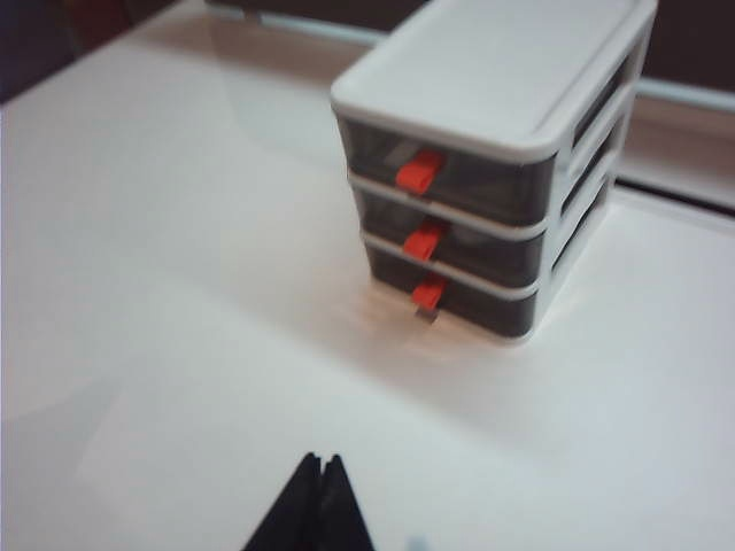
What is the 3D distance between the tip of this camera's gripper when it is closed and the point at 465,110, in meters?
0.210

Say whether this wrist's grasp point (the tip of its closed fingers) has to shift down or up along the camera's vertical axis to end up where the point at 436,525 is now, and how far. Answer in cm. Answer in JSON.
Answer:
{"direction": "down", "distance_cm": 9.8}

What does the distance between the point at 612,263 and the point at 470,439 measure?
0.174m

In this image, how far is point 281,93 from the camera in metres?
0.623

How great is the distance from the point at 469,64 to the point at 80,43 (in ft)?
8.400

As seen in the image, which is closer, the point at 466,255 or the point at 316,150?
the point at 466,255

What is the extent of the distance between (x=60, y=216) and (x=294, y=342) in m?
0.314

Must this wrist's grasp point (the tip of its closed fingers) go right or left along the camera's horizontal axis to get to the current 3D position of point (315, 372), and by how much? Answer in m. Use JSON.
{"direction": "left", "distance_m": 0.032}

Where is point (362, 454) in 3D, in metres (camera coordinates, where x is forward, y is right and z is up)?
(0.315, -0.007, -0.109)

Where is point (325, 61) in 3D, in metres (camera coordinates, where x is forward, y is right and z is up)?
(0.659, -0.061, 0.267)

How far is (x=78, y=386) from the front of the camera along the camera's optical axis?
0.381 m

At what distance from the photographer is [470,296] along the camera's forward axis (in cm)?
33.9

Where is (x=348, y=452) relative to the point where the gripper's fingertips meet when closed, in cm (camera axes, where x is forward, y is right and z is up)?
(22.2, -0.7, -7.1)

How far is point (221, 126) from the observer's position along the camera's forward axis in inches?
23.36

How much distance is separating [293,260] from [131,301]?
13.6 centimetres

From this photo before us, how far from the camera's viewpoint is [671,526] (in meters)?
0.266

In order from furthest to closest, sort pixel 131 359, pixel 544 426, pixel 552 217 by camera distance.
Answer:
1. pixel 131 359
2. pixel 544 426
3. pixel 552 217

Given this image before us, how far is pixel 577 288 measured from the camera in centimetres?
37.4

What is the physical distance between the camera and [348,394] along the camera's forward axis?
13.55 inches

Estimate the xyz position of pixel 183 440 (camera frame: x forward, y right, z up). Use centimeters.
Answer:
(33.9, -12.3, -10.8)

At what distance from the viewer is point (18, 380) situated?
393 millimetres

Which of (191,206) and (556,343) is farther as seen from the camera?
(191,206)

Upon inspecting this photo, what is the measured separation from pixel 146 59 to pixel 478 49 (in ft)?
2.017

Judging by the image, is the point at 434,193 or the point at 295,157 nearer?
the point at 434,193

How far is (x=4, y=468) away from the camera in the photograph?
343mm

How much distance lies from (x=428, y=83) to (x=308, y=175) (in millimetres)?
246

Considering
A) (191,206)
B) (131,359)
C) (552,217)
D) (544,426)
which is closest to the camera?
(552,217)
